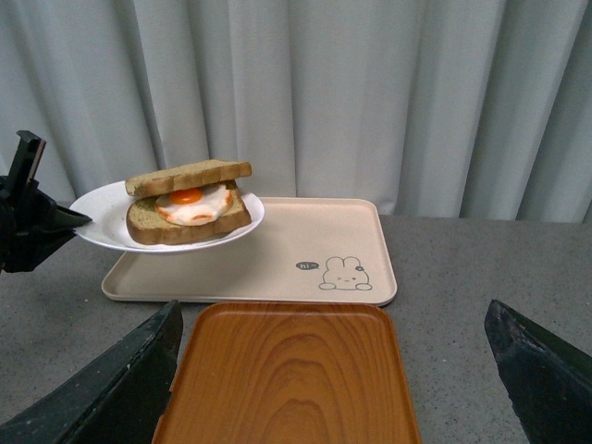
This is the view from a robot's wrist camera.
[request] how far away is the spot at (365, 271) from the camera in this shot
Tell me briefly.
[reply] It's about 50.4 centimetres away.
[request] Let me know whether the spot at (121, 371) is farther from the camera than 13 centimetres. Write 1 for yes and 0 for no.
[reply] 0
[request] need distance the spot at (196, 101) to the spot at (272, 401)
Tell me briefly.
[reply] My estimate is 45.2 centimetres.
[request] Now find how far the spot at (121, 371) is from the spot at (544, 228). Tell me briefly.
[reply] Close to 69.5 centimetres.
[request] How much more depth does the spot at (544, 228) have than the spot at (272, 401)? Tell me briefly.
[reply] The spot at (544, 228) sits 26.4 centimetres further back.
[request] Need depth of the spot at (196, 101) from the camera. Tell me briefly.
[reply] Estimated at 57.8 centimetres.
